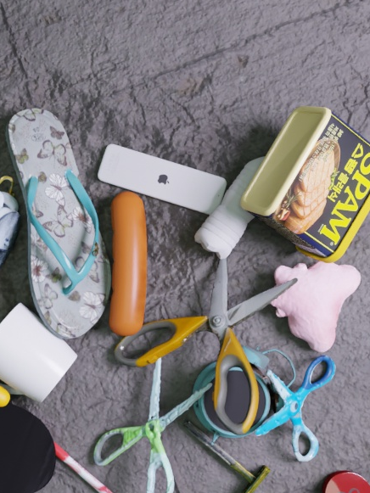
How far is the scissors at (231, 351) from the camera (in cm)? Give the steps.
Edges: (296, 280), (208, 410)
Actual size parallel to the image plane ≈ 16.9 cm
Size in the image = √((296 − 208)² + (410 − 280)²) = 157 px
Focal length ≈ 780 px
Depth = focal length × actual size / size in the image = 780 × 16.9 / 157 = 84.0 cm
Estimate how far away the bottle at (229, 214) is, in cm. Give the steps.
Edges: (263, 157), (200, 244)
Actual size parallel to the image plane ≈ 12.1 cm
Size in the image = √((263 − 200)² + (244 − 157)²) = 107 px
Depth = focal length × actual size / size in the image = 780 × 12.1 / 107 = 88.2 cm
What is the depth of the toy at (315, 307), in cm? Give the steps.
Edges: (319, 261), (319, 353)
Actual size parallel to the image plane ≈ 10.1 cm
Size in the image = 353 − 261 = 92 px
Depth = focal length × actual size / size in the image = 780 × 10.1 / 92 = 85.6 cm
